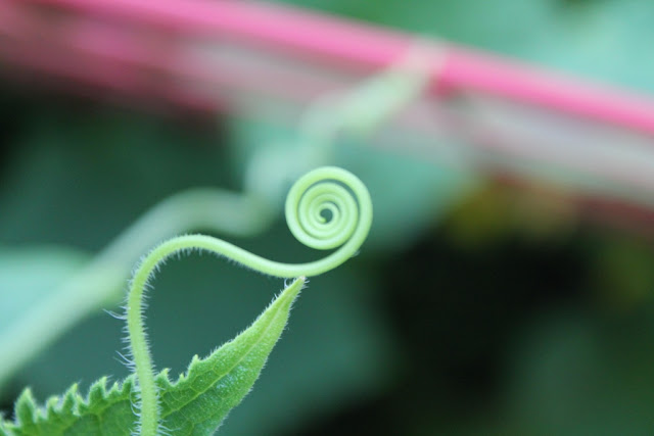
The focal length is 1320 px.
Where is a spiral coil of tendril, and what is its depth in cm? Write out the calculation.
Pixel: (331, 202)
Edge pixels: (286, 219), (369, 197)
Span in the image = √((369 - 286)² + (219 - 197)²) = 86 px
Physical span ≈ 1.0 cm
Depth = focal length × physical span / span in the image = 1320 × 1.0 / 86 = 15.3 cm
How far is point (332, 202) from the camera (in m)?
0.159
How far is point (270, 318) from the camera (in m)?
0.141
